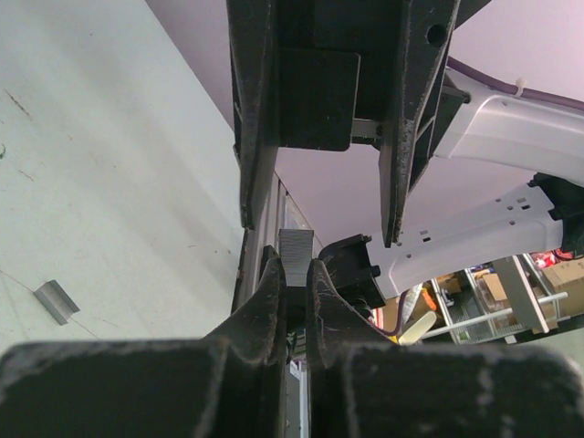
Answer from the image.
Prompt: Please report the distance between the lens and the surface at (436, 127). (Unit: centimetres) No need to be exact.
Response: Around 29 cm.

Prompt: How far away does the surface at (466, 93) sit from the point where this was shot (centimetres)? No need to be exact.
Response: Looks like 29 cm.

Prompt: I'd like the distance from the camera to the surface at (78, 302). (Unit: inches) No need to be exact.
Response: Maybe 10 in.

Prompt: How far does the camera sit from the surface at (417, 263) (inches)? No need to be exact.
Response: Close to 17 in.

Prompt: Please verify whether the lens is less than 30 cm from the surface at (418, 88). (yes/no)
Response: yes

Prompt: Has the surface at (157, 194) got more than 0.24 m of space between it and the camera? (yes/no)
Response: yes

